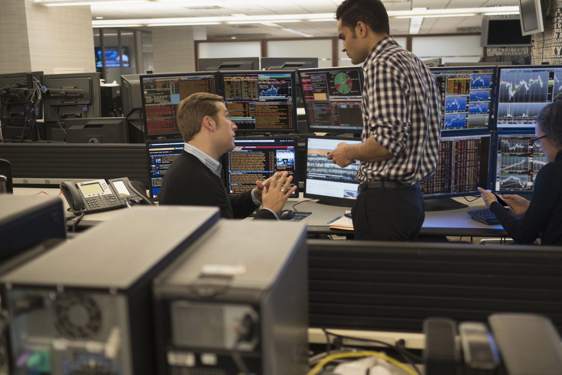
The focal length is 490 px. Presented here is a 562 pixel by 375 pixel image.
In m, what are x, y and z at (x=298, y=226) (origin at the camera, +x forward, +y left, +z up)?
(0.89, -0.03, -0.07)

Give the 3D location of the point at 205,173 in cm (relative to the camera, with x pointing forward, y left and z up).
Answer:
(191, 29, 5)

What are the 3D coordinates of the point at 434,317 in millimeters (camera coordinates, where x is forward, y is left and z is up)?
(1056, -336, -284)

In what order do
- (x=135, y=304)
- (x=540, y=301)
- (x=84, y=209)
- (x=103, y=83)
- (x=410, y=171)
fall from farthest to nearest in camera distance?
(x=103, y=83), (x=84, y=209), (x=410, y=171), (x=540, y=301), (x=135, y=304)

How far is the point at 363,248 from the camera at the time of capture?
3.50 feet

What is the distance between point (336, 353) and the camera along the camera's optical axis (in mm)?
1020

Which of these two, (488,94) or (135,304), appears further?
(488,94)

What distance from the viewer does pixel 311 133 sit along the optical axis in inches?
107

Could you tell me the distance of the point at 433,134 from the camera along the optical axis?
192 centimetres

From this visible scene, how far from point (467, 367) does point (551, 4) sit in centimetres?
684

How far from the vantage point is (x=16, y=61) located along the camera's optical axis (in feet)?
22.6

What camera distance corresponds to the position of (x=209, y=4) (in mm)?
8209

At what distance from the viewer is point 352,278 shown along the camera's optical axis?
1073mm

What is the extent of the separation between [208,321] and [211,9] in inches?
385

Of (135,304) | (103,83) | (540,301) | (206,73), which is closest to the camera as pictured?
(135,304)

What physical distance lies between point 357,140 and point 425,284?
4.83 ft

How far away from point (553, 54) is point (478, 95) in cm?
455

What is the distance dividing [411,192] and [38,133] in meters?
3.37

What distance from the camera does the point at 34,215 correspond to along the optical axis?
89cm

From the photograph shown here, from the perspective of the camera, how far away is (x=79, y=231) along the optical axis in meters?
2.26

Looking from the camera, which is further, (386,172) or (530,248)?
(386,172)

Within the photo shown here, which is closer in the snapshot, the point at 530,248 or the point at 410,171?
the point at 530,248

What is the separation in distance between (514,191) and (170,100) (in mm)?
1953
